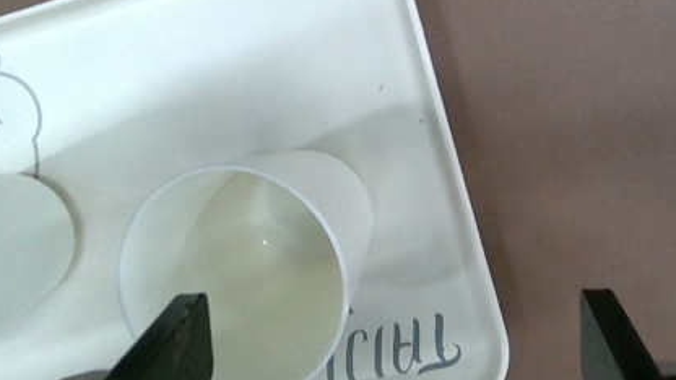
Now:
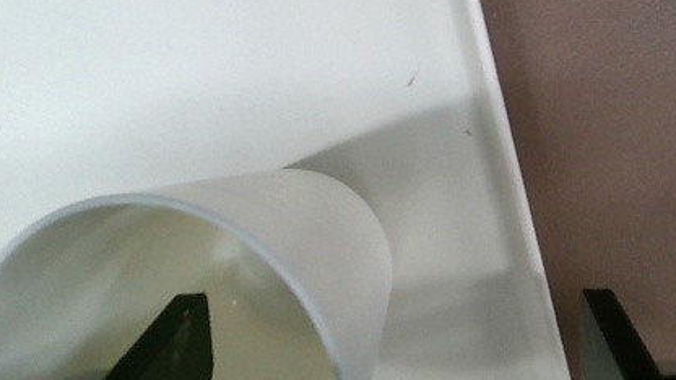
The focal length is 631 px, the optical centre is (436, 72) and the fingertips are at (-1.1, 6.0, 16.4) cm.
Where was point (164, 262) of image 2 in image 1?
[211, 212]
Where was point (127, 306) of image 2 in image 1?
[187, 241]
